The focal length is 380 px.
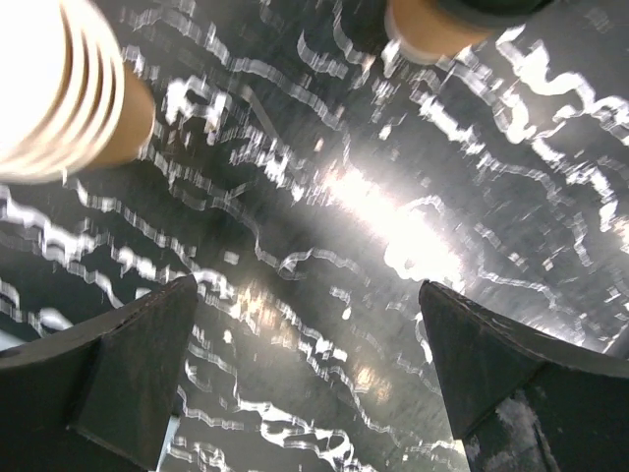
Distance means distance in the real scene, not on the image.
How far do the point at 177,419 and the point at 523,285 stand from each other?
0.289m

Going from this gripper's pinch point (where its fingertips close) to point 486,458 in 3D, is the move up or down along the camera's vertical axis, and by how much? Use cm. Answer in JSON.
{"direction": "down", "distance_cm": 3.6}

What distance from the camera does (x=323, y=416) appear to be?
0.301 meters

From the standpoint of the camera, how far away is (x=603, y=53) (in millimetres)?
284

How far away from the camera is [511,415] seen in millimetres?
83

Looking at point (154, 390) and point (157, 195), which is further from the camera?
point (157, 195)

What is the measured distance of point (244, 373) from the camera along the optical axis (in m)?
0.291

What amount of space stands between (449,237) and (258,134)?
161 mm

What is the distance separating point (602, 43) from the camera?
28.3 centimetres

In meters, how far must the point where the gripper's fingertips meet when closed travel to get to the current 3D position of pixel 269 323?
0.149

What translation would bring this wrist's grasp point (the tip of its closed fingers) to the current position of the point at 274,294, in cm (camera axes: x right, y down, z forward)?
(-2.9, 2.2, 13.6)

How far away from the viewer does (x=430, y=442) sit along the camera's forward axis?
312 mm

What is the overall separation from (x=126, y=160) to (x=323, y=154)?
0.451ft

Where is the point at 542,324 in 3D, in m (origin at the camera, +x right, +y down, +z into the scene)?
(0.183, 0.068, 0.307)

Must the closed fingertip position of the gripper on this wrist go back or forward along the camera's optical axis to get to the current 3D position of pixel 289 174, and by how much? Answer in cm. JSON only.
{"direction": "forward", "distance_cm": 12.6}

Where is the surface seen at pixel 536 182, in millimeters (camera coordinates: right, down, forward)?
(169, -44, 292)

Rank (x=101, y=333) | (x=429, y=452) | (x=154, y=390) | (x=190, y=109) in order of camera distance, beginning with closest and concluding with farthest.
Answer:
(x=101, y=333) → (x=154, y=390) → (x=190, y=109) → (x=429, y=452)

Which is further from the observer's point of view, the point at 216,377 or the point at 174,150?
the point at 216,377

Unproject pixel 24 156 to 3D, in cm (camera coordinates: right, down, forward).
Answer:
(-10.8, -3.1, 14.0)

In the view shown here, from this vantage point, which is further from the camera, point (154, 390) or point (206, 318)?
point (206, 318)

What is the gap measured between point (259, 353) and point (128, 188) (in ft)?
0.502

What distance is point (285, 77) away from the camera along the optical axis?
267 millimetres

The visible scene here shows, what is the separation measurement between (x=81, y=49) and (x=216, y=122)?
0.128m

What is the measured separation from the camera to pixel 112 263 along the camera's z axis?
0.273 m

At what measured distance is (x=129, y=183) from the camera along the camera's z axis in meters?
0.267

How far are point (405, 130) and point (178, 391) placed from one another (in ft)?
0.848

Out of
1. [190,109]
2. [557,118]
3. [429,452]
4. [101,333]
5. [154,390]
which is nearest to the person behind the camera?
[101,333]
